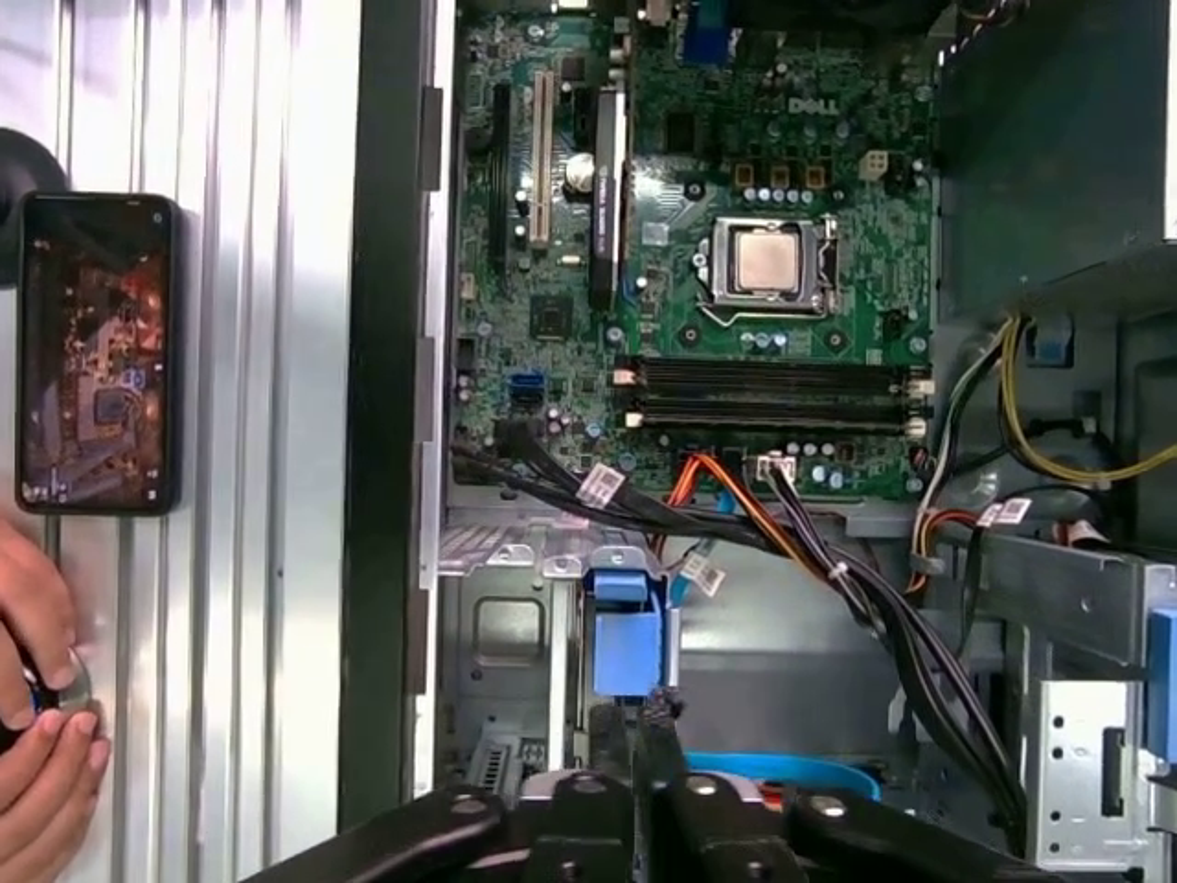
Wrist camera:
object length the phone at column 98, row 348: 0.165 metres
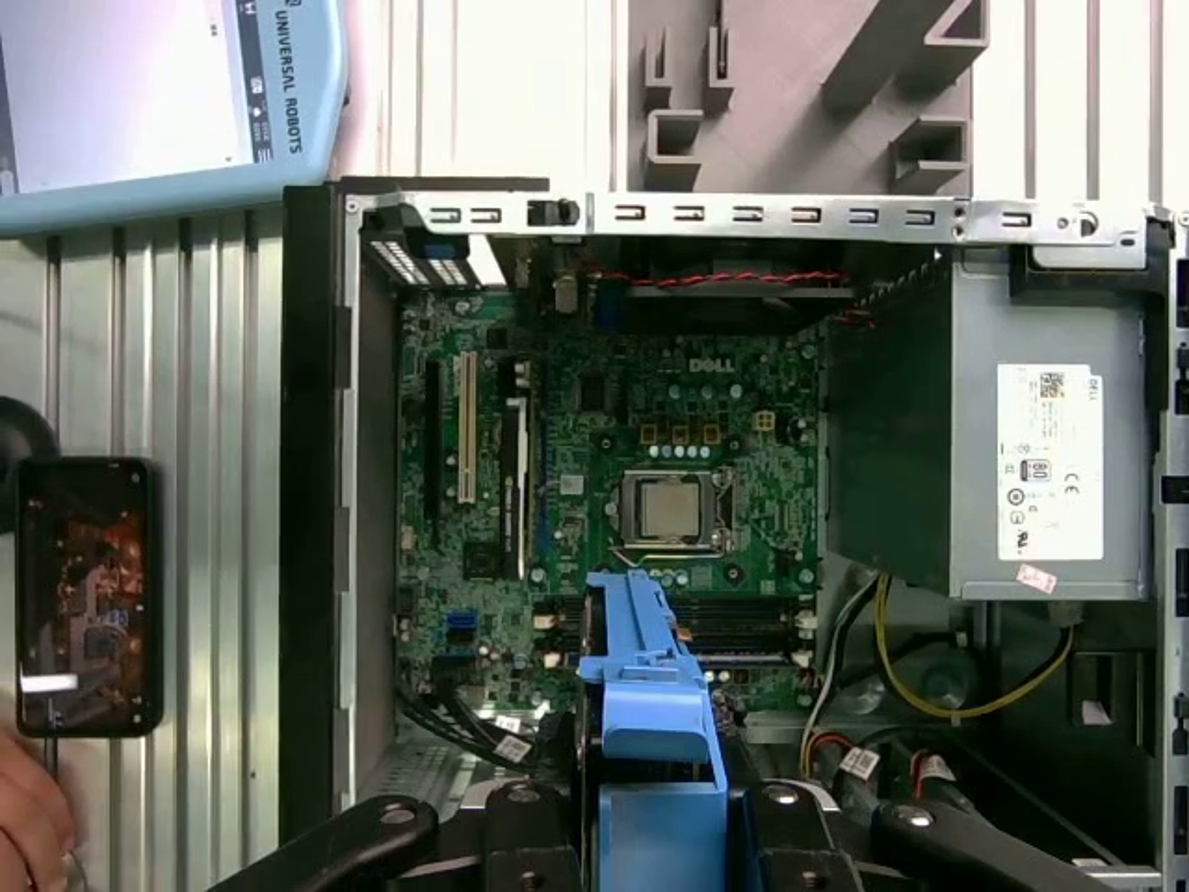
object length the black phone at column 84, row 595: 0.164 metres
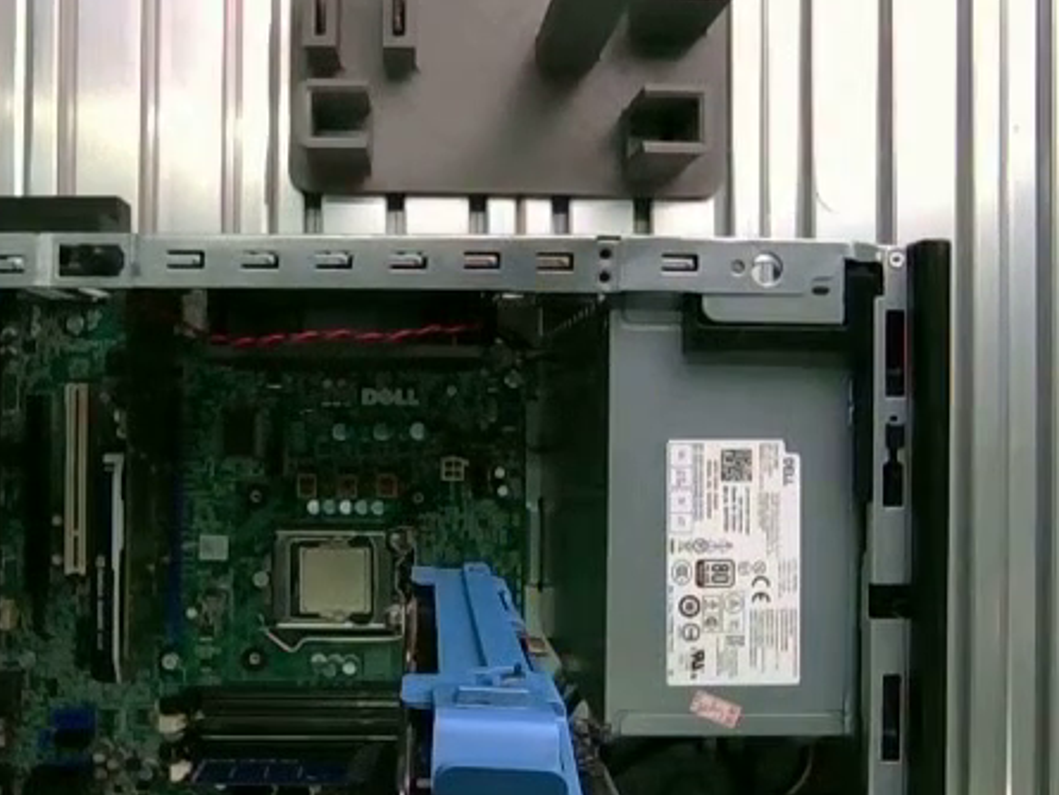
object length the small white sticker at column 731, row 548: 0.078 metres
